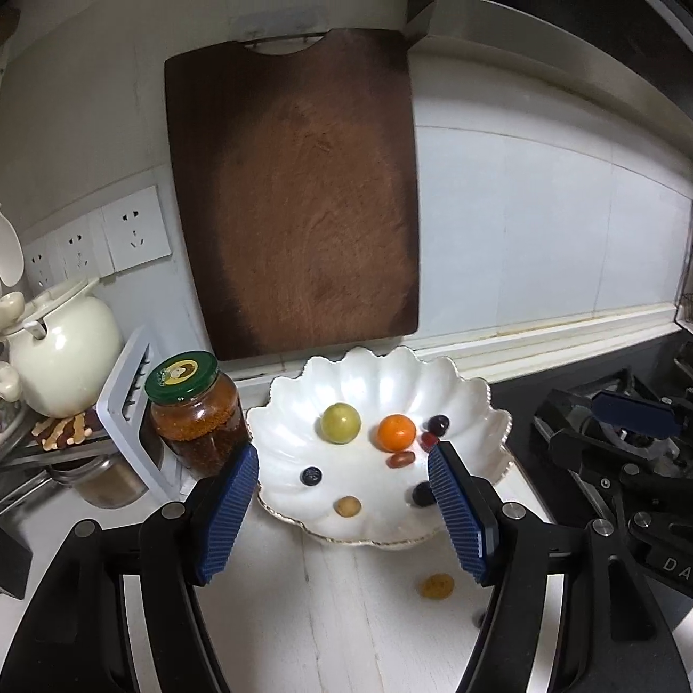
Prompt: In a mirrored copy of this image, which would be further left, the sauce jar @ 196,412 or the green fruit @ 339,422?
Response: the green fruit

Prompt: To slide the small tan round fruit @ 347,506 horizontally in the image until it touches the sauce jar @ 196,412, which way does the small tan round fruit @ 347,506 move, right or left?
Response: left

